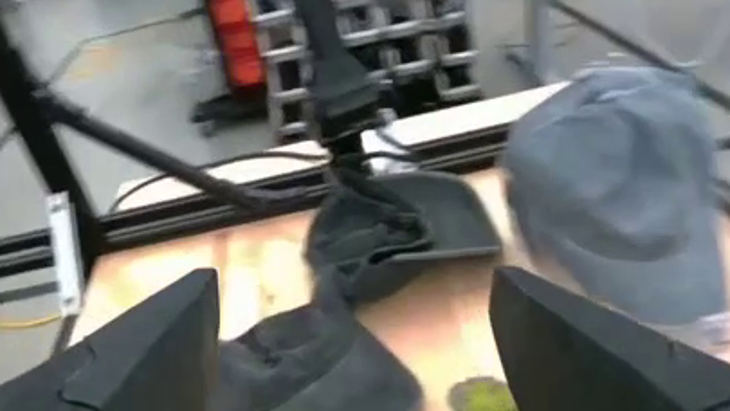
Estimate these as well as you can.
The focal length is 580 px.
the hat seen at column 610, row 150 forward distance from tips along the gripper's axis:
0.325 m
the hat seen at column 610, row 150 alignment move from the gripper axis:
Right 0.228 m and down 0.069 m
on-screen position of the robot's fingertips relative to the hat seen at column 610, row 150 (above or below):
Below
